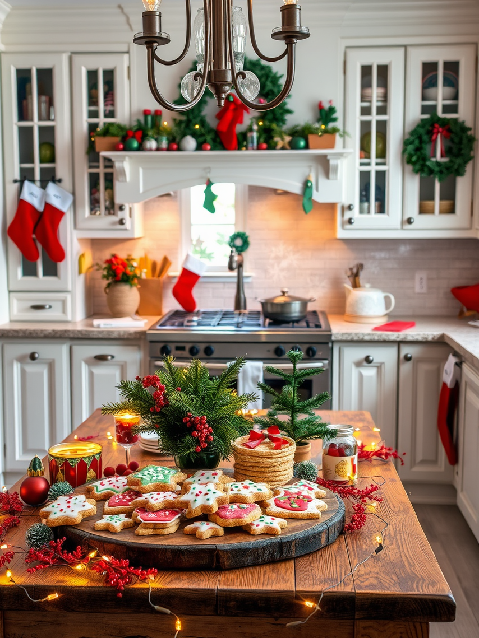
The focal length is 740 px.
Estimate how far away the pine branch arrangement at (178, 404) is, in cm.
175.1
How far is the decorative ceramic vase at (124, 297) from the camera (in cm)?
427.7
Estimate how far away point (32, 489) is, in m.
1.717
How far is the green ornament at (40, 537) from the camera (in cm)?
147.7
